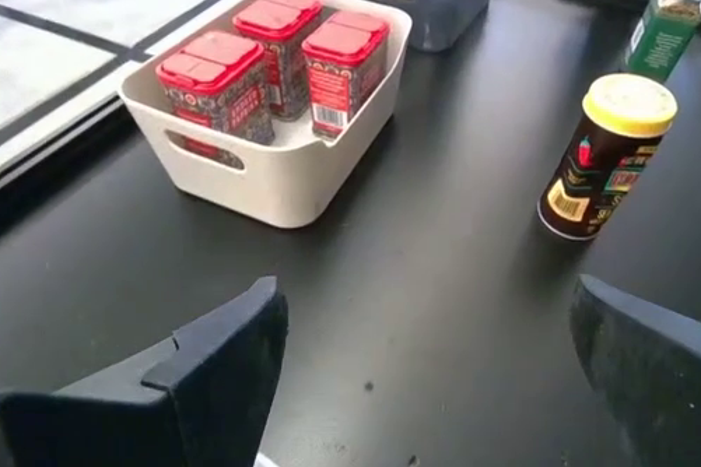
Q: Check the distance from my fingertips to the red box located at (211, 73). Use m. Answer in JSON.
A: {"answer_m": 0.248}
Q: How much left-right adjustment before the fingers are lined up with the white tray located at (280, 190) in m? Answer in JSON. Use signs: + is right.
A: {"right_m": -0.077}
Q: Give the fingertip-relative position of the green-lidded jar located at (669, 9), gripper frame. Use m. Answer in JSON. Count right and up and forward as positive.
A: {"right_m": 0.246, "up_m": 0.101, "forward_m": 0.354}
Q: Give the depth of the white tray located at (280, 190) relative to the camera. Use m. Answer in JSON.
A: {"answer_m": 0.286}
